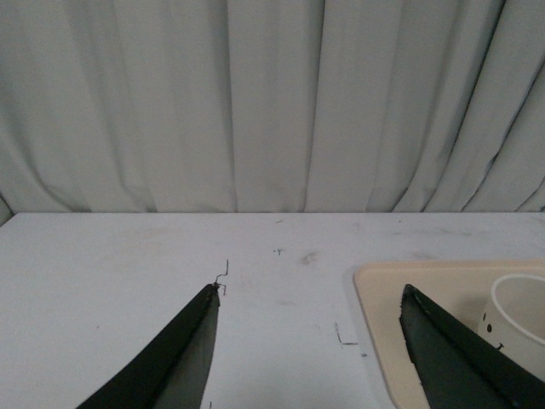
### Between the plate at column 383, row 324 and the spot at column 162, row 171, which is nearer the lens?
Should be the plate at column 383, row 324.

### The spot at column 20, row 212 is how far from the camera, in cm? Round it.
I'd say 61 cm.

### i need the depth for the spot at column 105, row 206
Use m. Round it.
I'd estimate 0.60 m.

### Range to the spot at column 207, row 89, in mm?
Its depth is about 468 mm.

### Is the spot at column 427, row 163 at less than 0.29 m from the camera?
no

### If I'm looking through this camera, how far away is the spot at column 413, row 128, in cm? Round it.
The camera is 51 cm from the spot at column 413, row 128.

